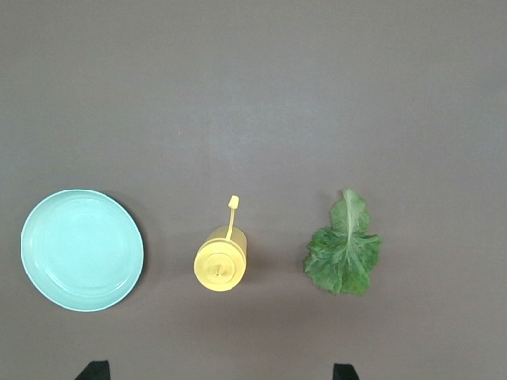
(1) Which side edge of the image, right or left, would the mint-green plate @ (82, 246) reach first if pushed sideways along the shortest route out?
A. right
B. left
Solution: B
(2) If you stood in front of the camera looking at it, would the lettuce leaf @ (340, 261) be on your right?
A. no
B. yes
Solution: A
(3) Moving the yellow squeeze bottle @ (221, 258) only sideways to close the gap with the lettuce leaf @ (340, 261), does it go right or left?
A. right
B. left
Solution: A
(4) Would the test x > width / 2 evaluate to true for the mint-green plate @ (82, 246)?
A. yes
B. no
Solution: B
